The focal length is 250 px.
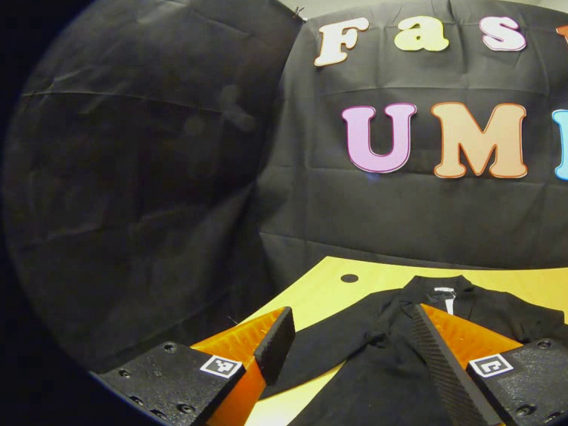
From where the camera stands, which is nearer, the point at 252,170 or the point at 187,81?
the point at 187,81

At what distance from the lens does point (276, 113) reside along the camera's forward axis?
1.001 meters

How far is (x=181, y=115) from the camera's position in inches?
24.82

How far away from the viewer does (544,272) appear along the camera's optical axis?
0.353m

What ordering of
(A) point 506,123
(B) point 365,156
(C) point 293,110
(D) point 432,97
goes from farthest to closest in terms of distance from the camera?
(C) point 293,110
(B) point 365,156
(D) point 432,97
(A) point 506,123

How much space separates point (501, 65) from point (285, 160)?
3.210ft

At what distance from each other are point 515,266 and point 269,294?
1.098 meters

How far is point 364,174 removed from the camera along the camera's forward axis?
2.740 ft

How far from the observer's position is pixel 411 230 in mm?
751

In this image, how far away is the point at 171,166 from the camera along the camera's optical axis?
65.0cm

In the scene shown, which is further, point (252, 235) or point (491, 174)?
point (252, 235)

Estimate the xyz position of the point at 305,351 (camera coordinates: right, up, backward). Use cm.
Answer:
(1.6, -27.7, -36.0)

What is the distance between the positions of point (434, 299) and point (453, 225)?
355mm

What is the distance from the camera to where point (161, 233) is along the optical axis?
0.650 metres

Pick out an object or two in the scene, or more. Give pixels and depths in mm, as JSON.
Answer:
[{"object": "yellow wooden table", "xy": [538, 294], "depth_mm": 292}, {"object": "black long-sleeved garment", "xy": [394, 366], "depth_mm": 276}]

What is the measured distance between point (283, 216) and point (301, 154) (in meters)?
0.311

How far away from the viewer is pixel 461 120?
1.816 feet

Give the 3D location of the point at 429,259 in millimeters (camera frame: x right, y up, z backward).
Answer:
(502, -203, -720)
